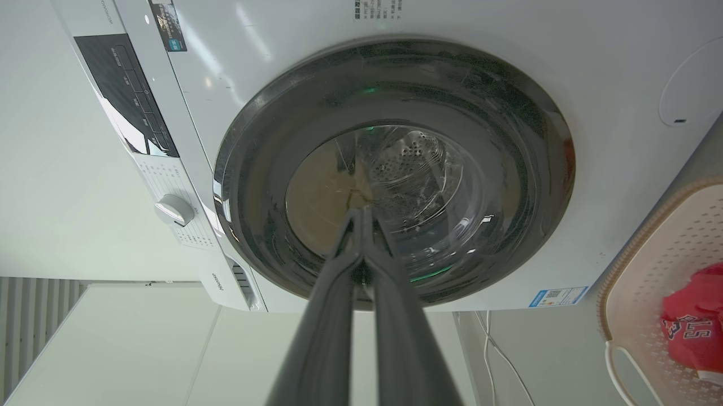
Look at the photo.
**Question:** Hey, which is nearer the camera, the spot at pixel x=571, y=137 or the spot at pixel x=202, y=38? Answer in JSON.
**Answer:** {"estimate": "spot at pixel x=202, y=38"}

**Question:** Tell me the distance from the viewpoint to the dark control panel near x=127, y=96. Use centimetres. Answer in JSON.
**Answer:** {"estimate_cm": 34.5}

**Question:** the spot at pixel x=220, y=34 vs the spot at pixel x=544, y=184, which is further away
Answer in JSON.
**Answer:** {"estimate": "spot at pixel x=544, y=184"}

